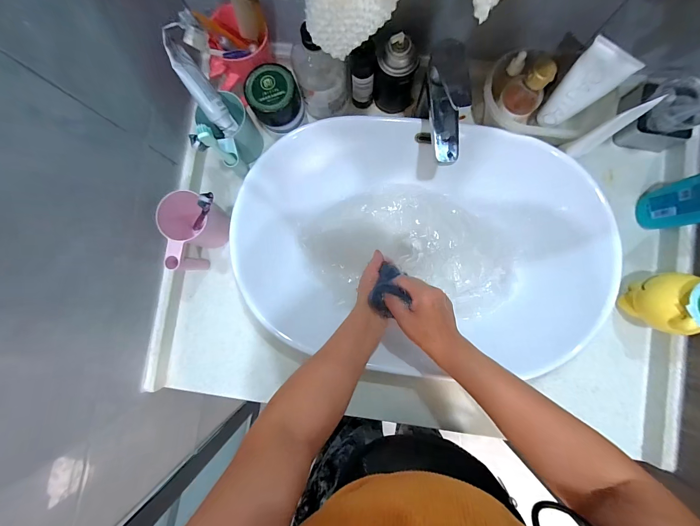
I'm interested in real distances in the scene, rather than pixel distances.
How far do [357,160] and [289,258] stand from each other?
0.694 feet

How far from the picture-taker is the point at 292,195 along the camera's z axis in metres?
0.54

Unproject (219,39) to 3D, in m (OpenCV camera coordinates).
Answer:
(-0.187, -0.320, 0.450)

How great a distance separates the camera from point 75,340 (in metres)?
0.39

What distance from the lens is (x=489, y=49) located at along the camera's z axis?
0.48 meters

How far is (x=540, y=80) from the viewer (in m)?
0.41

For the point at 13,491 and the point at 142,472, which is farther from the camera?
the point at 142,472

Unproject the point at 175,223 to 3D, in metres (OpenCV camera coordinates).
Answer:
(-0.286, -0.065, 0.515)

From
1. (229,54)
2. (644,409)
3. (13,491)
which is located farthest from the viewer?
(644,409)

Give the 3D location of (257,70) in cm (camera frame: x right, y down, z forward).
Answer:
(-13.5, -28.2, 45.9)

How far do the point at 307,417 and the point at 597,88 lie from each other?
54.1cm

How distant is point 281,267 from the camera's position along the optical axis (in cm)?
52.8

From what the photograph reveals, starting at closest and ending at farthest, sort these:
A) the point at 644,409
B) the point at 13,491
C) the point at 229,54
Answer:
the point at 13,491 < the point at 229,54 < the point at 644,409

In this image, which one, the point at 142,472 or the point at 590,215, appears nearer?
the point at 590,215

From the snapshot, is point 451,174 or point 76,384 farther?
point 451,174

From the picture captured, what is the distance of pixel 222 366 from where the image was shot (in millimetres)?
541

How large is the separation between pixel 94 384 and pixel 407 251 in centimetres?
51.2

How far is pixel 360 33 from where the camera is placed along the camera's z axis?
283mm

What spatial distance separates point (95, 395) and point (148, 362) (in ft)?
0.28

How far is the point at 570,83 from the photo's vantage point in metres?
0.42

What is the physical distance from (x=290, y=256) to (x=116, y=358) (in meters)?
0.29

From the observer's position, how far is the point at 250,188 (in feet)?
1.63

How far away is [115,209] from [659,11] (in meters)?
0.77
